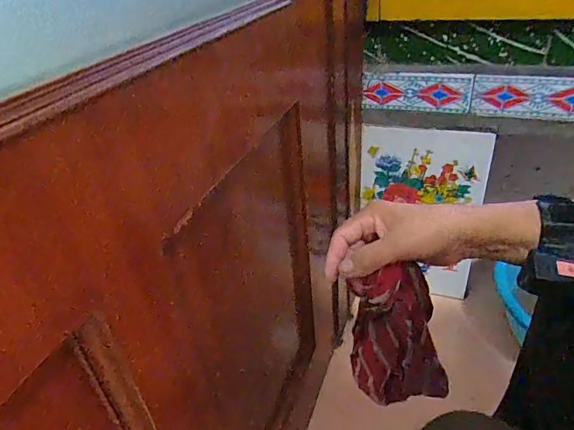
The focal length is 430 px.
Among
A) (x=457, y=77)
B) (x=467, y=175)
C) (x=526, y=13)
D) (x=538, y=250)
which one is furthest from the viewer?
(x=467, y=175)

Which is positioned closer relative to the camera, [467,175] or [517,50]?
[517,50]

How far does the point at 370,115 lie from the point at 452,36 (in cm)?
18.2

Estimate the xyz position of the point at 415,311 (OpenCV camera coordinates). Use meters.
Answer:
(0.112, 0.084, 0.375)

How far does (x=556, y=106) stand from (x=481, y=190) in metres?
0.18

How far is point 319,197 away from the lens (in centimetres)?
87.7

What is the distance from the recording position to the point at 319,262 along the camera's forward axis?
0.98 m

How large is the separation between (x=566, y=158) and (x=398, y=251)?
55.6cm

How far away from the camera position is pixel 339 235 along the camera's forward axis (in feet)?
1.27

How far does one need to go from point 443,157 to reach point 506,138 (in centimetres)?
10.9

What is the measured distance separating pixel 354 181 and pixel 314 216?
11.6cm

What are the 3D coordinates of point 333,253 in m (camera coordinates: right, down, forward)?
(0.043, 0.035, 0.390)

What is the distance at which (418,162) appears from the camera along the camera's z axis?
812 mm

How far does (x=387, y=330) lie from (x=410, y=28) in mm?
532

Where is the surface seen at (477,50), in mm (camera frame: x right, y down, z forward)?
(303, -262, 680)

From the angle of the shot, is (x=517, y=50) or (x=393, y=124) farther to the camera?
(x=393, y=124)

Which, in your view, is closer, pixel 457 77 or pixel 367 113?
pixel 457 77

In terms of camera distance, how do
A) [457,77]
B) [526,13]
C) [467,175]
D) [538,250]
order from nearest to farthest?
1. [538,250]
2. [526,13]
3. [457,77]
4. [467,175]

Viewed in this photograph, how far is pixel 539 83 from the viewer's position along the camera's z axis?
0.67 meters

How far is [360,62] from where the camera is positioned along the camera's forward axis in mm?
767

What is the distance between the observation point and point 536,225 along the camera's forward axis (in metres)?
0.35

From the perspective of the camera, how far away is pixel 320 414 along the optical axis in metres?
0.72

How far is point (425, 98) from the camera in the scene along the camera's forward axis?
2.452 ft
